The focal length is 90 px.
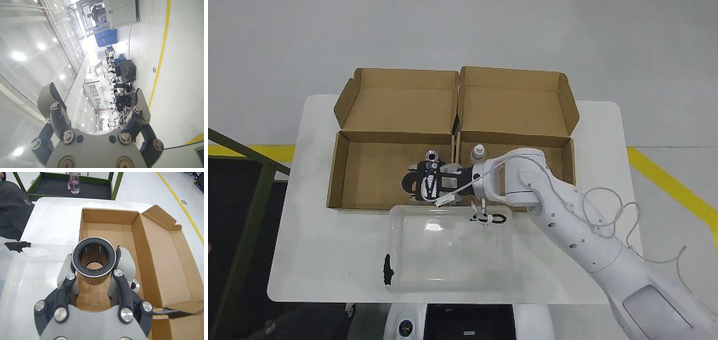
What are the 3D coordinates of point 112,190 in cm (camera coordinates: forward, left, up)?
(71.0, -8.6, 54.8)

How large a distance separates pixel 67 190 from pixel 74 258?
871mm

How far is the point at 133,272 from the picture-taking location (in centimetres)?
9.8

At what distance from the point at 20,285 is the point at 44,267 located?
8.5 centimetres

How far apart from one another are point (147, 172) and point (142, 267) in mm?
2851

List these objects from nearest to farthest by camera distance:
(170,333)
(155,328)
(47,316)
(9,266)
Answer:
1. (47,316)
2. (170,333)
3. (155,328)
4. (9,266)

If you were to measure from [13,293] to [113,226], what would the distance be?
41.2 centimetres

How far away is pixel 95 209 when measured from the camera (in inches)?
12.15

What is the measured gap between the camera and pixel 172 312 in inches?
7.83

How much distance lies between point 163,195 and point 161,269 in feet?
7.011

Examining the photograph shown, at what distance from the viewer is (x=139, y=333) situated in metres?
0.051

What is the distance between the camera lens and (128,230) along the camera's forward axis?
36.8cm

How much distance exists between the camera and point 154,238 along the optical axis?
12.03 inches

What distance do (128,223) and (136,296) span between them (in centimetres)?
35.0

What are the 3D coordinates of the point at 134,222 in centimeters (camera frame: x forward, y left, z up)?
(35.6, -13.2, 13.8)

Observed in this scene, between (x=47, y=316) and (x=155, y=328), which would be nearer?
(x=47, y=316)

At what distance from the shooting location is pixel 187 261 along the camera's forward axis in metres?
0.356

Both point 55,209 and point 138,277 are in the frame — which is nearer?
point 138,277

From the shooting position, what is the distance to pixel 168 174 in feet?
7.225

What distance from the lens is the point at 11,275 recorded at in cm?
25.2

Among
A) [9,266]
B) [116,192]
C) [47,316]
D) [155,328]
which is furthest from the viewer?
[116,192]

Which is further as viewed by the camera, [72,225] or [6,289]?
[72,225]

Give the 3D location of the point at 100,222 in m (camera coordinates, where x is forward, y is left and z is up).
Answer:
(0.366, 0.006, 0.139)
